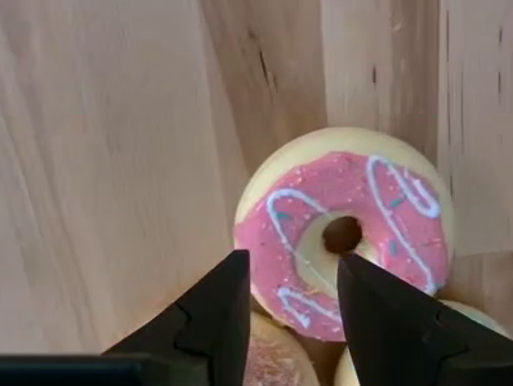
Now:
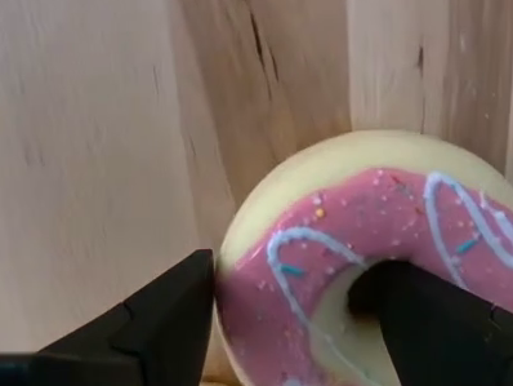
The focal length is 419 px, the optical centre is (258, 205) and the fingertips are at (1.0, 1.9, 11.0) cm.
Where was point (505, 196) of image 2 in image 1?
[424, 170]
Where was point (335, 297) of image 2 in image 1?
[312, 235]
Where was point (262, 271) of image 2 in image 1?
[264, 217]
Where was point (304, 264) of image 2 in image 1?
[290, 212]
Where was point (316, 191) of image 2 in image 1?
[298, 166]
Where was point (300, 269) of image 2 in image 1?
[287, 216]
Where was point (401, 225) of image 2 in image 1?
[352, 188]
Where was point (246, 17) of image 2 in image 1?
[256, 50]
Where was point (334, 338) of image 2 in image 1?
[311, 262]
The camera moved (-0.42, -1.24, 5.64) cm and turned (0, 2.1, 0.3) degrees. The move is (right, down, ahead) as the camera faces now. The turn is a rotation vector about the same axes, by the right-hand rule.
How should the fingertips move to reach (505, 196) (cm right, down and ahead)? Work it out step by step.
Same point in image 1: (424, 170)
Lens distortion: small
Without the rotation = (424, 170) rotated by (0, -2.1, -0.3) degrees = (406, 170)
Shift in x = 406 - 505 = -99 px
Pixels from centre = 406 - 258 = 148 px
Depth = (focal length * move right - pixels from centre * move ahead) / shift = (419 * (-0.42) - 148 * 5.64) / (-99) = (-175.98 - 834.72) / (-99) = -1010.7 / (-99) = 10.2 cm
Right of the camera = (x - centre x) * depth / focal length = (505 - 258) * 10.2 / 419 = 6.0 cm
Down from the camera = (y - centre y) * depth / focal length = (196 - 205) * 10.2 / 419 = -0.2 cm
From the fingertips = (right, down, depth) - fingertips = (6.0, -0.2, 10.2) - (1.0, 1.9, 11.0) = (5.0, -2.1, -0.8) cm
Would closing now pinch that exact spot? no
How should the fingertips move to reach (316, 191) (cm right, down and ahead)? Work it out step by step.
Same point in image 1: (298, 166)
Lens distortion: small
Without the rotation = (298, 166) rotated by (0, -2.1, -0.3) degrees = (282, 166)
Shift in x = 282 - 316 = -34 px
Pixels from centre = 282 - 258 = 24 px
Depth = (focal length * move right - pixels from centre * move ahead) / shift = (419 * (-0.42) - 24 * 5.64) / (-34) = (-175.98 - 135.36) / (-34) = -311.34 / (-34) = 9.2 cm
Right of the camera = (x - centre x) * depth / focal length = (316 - 258) * 9.2 / 419 = 1.3 cm
Down from the camera = (y - centre y) * depth / focal length = (191 - 205) * 9.2 / 419 = -0.3 cm
From the fingertips = (right, down, depth) - fingertips = (1.3, -0.3, 9.2) - (1.0, 1.9, 11.0) = (0.3, -2.2, -1.8) cm
Would closing now pinch that exact spot? no
